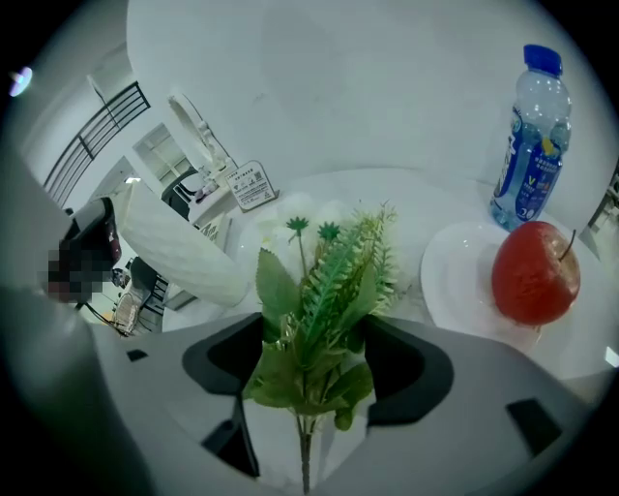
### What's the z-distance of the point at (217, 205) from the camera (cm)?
Depth: 77.1 centimeters.

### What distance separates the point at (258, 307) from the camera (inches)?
Approximately 7.1 inches.

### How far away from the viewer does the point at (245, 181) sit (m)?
It's 0.364 meters away.

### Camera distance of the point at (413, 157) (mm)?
About 230 millimeters.

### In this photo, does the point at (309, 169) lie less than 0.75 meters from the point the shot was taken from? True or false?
true

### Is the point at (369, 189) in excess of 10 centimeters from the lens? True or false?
true

